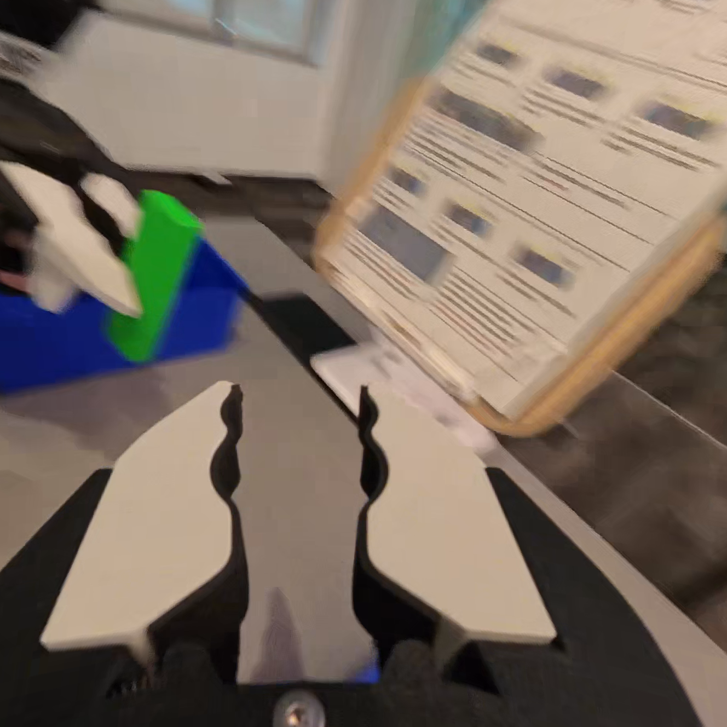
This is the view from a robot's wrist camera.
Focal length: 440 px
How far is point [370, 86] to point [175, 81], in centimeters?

Approximately 129.7 centimeters

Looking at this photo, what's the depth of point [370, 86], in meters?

Approximately 3.267 meters

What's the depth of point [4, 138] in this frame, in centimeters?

Approximately 21.7 centimeters

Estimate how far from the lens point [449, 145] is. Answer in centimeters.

Approximately 48.0 centimeters

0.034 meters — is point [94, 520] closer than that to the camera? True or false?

False

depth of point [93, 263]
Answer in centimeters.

Approximately 21.6 centimeters

